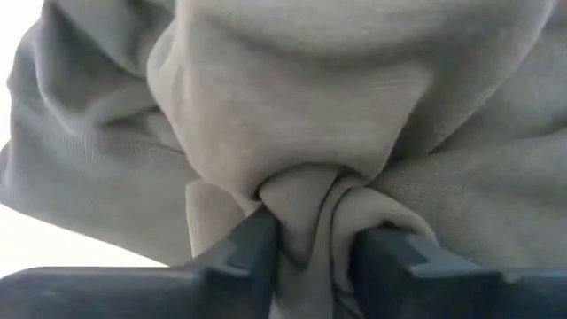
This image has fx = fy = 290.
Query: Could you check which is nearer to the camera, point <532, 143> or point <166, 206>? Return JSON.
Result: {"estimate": "point <532, 143>"}
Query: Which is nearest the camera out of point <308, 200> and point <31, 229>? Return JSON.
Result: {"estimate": "point <308, 200>"}
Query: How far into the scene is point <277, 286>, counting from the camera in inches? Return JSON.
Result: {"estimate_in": 3.4}
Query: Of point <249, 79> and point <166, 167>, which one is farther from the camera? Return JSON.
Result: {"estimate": "point <166, 167>"}
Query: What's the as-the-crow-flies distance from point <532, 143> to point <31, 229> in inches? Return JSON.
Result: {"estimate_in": 11.1}
